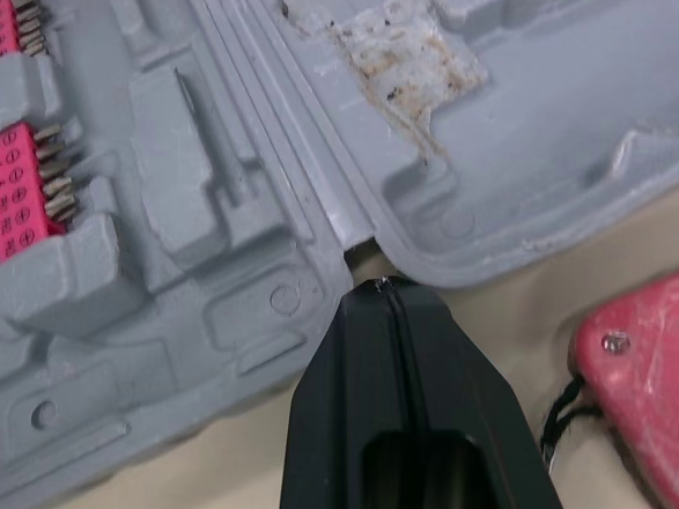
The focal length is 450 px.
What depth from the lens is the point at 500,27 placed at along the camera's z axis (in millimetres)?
125

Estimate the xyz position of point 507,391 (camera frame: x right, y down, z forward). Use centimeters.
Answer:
(2.5, 2.0, 6.6)

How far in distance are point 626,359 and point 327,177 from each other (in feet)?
0.249

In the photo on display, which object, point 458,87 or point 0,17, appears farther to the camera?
point 0,17

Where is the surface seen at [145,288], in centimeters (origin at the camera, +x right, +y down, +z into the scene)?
(-5.2, 0.9, 12.0)

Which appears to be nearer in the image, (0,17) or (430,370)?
(430,370)

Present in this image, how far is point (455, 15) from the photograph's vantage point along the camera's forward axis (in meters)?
0.122

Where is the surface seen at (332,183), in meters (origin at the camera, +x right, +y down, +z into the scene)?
(-0.002, -0.016, 0.104)

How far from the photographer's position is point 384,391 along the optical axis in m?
0.062

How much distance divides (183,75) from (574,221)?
124 millimetres

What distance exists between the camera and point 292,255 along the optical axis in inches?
4.46

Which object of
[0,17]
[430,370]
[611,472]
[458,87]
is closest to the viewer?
[430,370]

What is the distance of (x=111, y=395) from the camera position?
0.112 metres

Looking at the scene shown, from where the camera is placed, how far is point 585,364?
3.81 inches

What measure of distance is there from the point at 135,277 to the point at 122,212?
0.024 meters

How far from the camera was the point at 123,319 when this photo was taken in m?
0.118

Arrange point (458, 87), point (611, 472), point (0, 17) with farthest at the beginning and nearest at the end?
point (0, 17)
point (458, 87)
point (611, 472)

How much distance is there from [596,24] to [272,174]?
3.82 inches

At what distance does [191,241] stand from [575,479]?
10.2 cm

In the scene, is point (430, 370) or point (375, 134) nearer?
point (430, 370)

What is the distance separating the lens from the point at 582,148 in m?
0.109

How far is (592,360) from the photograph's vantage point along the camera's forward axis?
0.096 m
